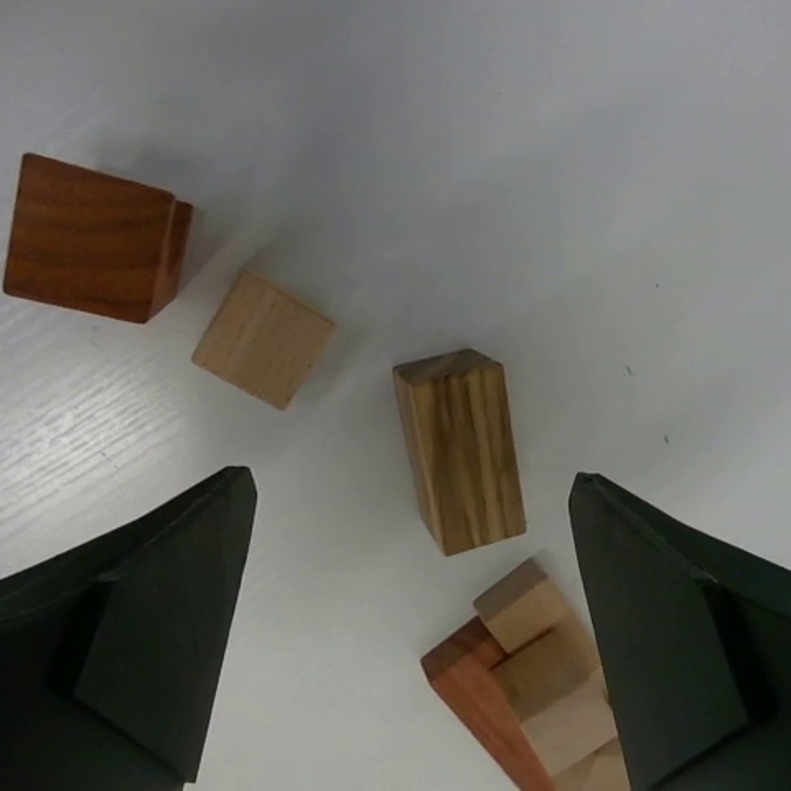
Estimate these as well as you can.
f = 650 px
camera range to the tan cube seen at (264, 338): 7.0 in
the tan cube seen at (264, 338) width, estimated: 1.2 in
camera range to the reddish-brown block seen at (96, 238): 5.4 in
